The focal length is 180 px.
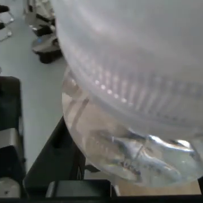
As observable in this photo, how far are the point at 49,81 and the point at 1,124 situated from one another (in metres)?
1.310

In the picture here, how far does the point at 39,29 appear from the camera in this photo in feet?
6.132

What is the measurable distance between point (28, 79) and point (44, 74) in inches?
7.05

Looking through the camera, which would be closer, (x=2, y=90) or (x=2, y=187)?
(x=2, y=187)

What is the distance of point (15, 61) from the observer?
2168 millimetres

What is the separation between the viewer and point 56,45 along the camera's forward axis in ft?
5.933

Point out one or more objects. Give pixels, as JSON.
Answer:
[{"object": "bottle", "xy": [164, 73]}]

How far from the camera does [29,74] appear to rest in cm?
195.3

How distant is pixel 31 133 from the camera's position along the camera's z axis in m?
1.506

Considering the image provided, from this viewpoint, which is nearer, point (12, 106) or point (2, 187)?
point (2, 187)

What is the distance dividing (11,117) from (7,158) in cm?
11.6

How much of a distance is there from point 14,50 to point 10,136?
2114mm

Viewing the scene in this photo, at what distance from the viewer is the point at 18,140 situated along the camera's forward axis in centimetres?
49.1

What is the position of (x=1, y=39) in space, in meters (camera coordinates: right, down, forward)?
(-1.333, -0.834, 2.595)

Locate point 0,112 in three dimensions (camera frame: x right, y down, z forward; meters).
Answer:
(-0.276, 0.032, 0.533)

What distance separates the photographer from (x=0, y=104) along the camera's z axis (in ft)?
1.805

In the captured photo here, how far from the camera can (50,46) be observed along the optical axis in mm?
1777

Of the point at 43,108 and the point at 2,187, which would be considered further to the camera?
the point at 43,108
